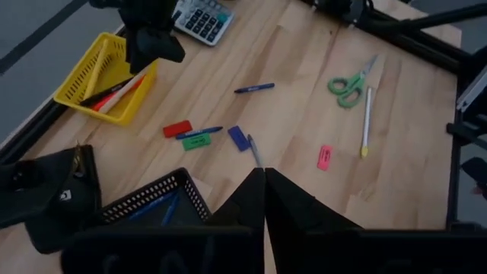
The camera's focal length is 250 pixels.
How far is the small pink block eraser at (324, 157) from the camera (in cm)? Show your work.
True size ≈ 5.0 cm
Edges: (322, 169), (327, 145)
Apparent size = sqrt((327 - 322)^2 + (169 - 145)^2) = 25 px
Distance = focal length * true size / apparent size = 250 * 5.0 / 25 = 50.0 cm
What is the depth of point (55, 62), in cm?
137.8
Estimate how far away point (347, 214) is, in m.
0.444
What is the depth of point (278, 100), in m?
0.513
